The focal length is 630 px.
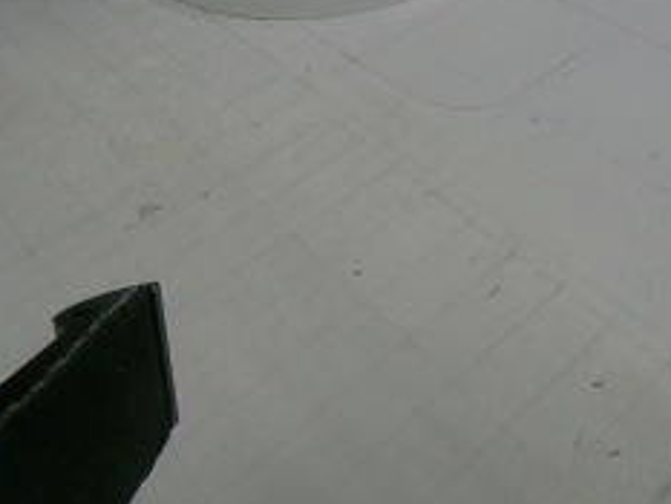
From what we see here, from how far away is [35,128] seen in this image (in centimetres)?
27.6

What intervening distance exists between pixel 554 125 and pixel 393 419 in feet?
0.445

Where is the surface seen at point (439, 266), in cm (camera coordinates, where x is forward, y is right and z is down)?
(20.1, 3.4, 0.5)

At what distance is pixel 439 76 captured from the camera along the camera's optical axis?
265mm

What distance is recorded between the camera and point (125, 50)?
30.6 centimetres

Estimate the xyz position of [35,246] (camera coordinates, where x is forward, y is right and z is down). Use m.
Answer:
(0.231, -0.104, -0.002)

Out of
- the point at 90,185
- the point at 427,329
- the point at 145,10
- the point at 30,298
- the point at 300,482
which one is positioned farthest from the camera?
the point at 145,10

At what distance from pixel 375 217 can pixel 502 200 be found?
45 mm

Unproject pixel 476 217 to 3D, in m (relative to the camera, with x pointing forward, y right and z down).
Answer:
(0.212, 0.049, -0.012)

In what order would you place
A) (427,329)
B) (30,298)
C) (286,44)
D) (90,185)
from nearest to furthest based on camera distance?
(427,329) < (30,298) < (90,185) < (286,44)

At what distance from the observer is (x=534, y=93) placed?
0.822 feet

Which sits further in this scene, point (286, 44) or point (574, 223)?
point (286, 44)

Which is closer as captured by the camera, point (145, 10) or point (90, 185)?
point (90, 185)

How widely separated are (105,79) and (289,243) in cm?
13.7

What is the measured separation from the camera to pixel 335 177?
0.234 m

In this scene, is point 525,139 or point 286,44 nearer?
point 525,139

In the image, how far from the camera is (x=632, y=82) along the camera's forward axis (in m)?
0.248

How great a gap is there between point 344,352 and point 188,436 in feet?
0.161

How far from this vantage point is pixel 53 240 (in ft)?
0.762

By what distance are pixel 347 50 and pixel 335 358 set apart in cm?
15.8

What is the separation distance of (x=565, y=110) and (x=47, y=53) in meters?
0.239

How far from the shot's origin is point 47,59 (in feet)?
1.014

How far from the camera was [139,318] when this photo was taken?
82 millimetres
